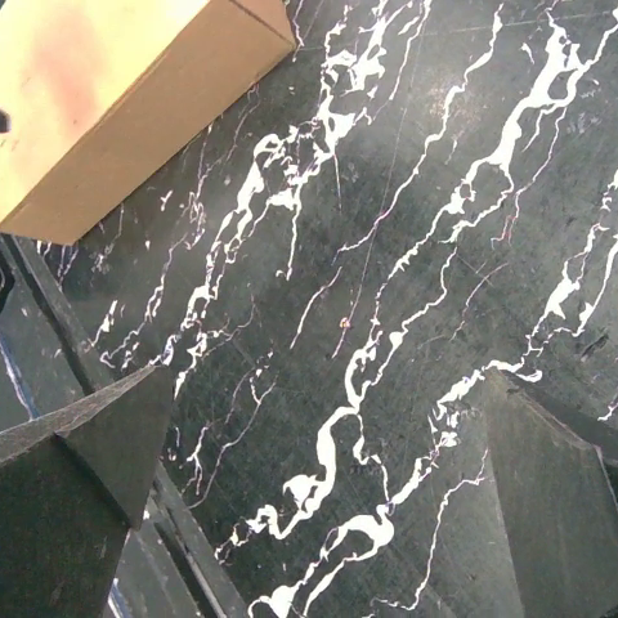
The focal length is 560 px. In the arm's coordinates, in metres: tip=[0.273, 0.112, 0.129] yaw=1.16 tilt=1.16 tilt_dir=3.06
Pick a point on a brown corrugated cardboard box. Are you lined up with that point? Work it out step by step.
Brown corrugated cardboard box: pixel (111, 76)
Going straight down, the gripper lands at: (486, 392)
Offset right in the image ≈ -0.197 m
Offset up in the image ≈ 0.190 m
Image right, in the arm's axes = (cos(yaw), sin(yaw)) = (cos(1.16), sin(1.16)) = (0.399, 0.917)
Image up, in the arm's axes = (-sin(yaw), cos(yaw)) = (-0.917, 0.399)
Move = offset right × image right + offset up × image up = -0.197 × (0.399, 0.917) + 0.190 × (-0.917, 0.399) = (-0.253, -0.105) m
Target = tip + move = (0.273, 0.112) + (-0.253, -0.105) = (0.020, 0.007) m
Distance to move = √((-0.253)² + (-0.105)²) = 0.274 m
Lined up (within 0.02 m)? 0.274 ≥ 0.02, so no
